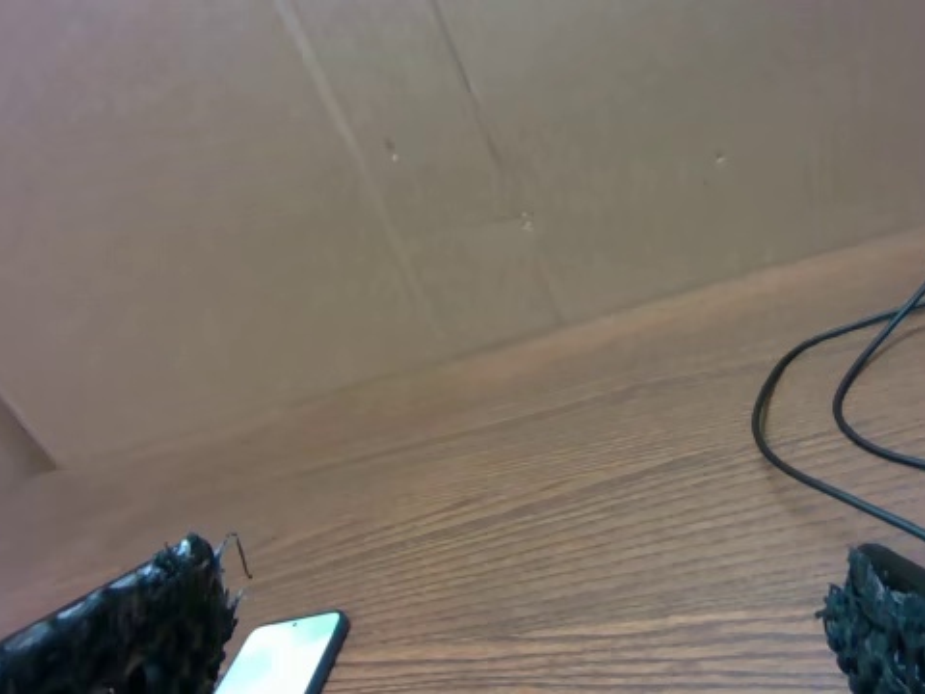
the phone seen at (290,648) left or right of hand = left
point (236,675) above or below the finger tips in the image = below
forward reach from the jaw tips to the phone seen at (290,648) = 8 inches
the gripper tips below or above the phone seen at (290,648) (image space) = above
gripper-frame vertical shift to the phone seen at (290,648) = 10 inches down
